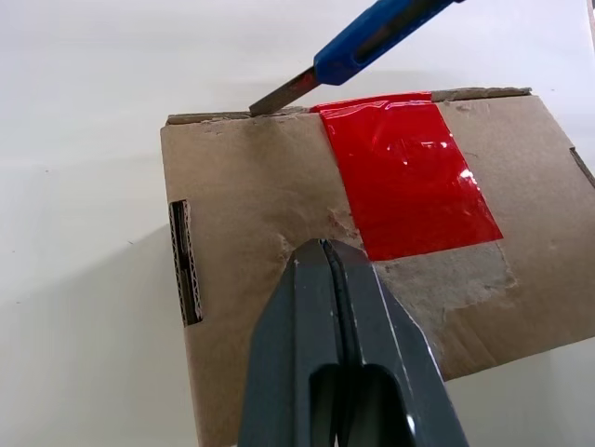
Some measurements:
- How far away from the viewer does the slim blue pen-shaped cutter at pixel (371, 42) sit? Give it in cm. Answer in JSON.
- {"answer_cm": 9.5}
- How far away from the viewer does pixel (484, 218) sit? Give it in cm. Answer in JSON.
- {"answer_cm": 11.5}
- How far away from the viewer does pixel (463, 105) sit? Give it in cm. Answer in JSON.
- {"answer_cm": 13.6}
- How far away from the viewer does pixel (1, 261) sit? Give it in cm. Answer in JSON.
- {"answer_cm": 14.5}
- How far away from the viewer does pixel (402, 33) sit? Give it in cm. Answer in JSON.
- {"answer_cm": 9.2}
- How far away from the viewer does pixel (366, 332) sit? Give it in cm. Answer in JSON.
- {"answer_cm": 6.1}
